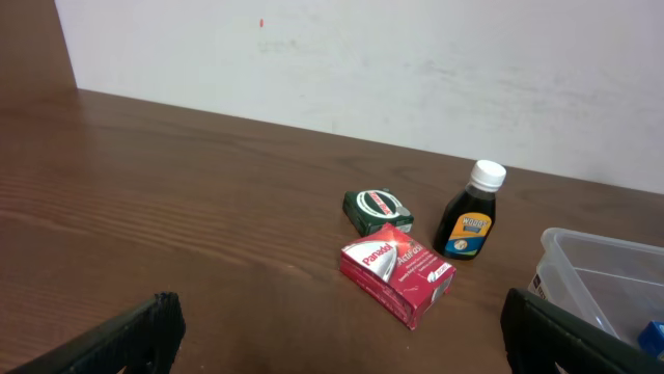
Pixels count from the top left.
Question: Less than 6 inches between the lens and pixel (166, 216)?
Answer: no

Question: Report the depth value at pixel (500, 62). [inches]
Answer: It's about 20.4 inches away.

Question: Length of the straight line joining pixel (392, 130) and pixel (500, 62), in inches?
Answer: Approximately 7.7 inches.

